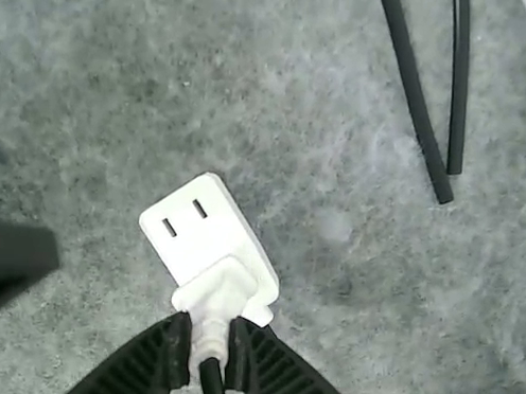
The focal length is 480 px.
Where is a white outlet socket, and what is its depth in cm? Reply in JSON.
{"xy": [194, 234], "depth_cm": 16.3}
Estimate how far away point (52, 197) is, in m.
0.173
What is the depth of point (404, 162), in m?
0.175
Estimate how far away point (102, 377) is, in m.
0.102
